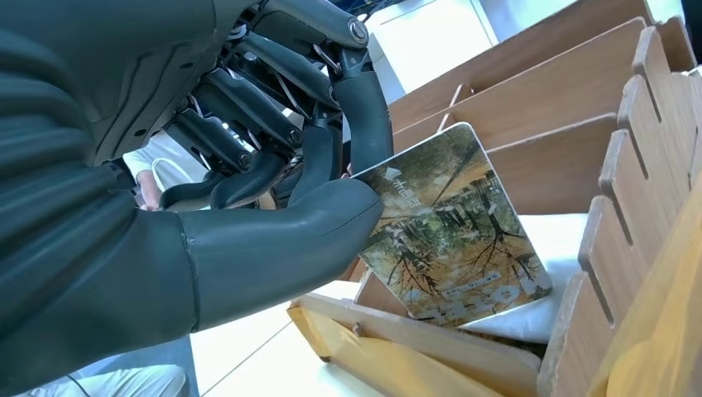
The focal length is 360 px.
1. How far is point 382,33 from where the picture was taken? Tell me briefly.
From the viewpoint of this photo, point 382,33 is 47.7 cm away.
